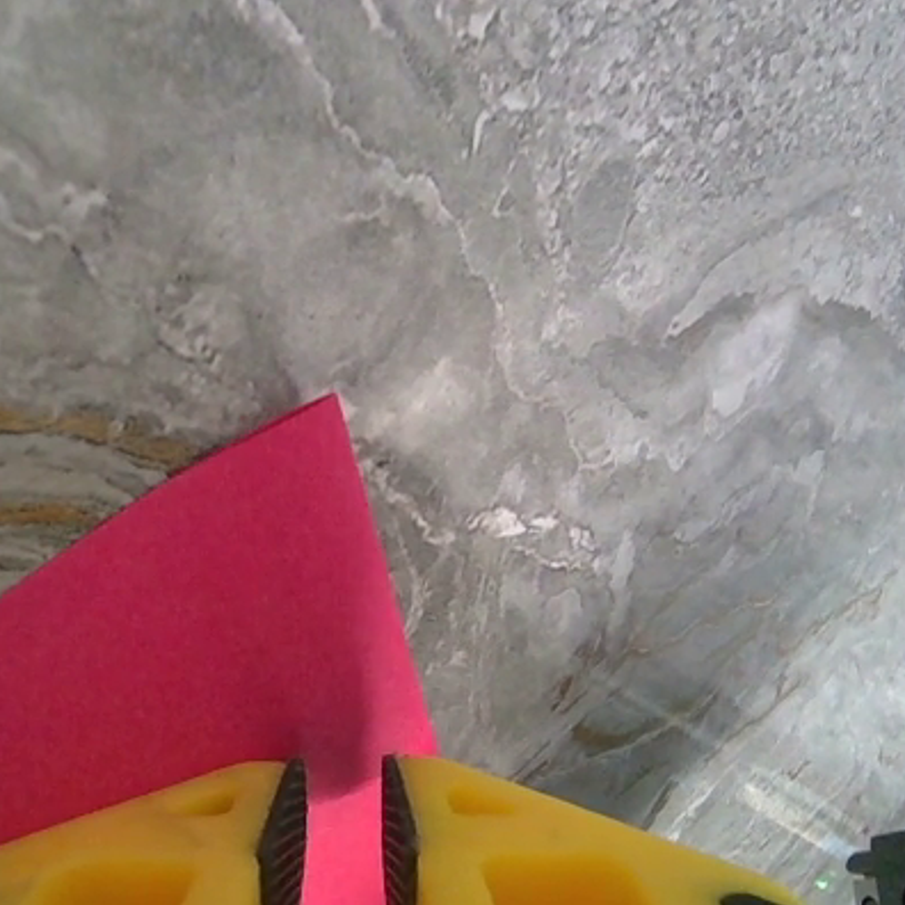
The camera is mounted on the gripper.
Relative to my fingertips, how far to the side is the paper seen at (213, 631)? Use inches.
left: 0.4
